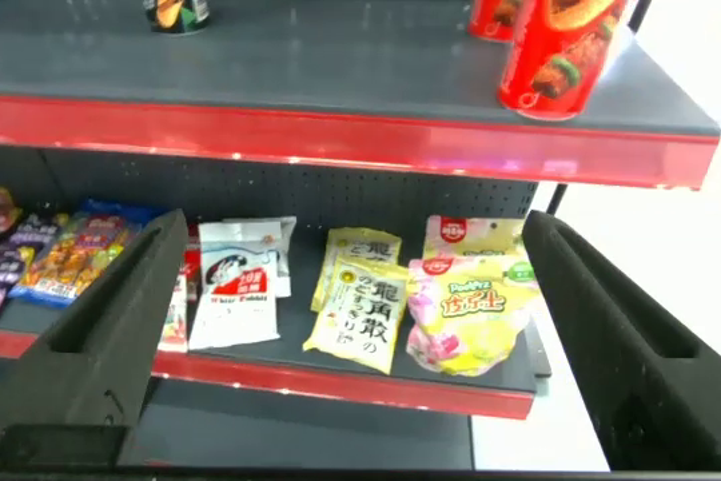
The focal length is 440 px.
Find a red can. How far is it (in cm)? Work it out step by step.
Position in the image: (568, 27)
Opposite edges: (514, 37), (601, 66)
Size in the image = sqrt((601 - 514)^2 + (66 - 37)^2) = 92 px
True size ≈ 6.2 cm
Depth = focal length * true size / size in the image = 440 * 6.2 / 92 = 29.7 cm
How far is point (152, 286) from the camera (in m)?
0.10
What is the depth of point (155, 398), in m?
1.03
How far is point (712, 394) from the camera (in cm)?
7.1
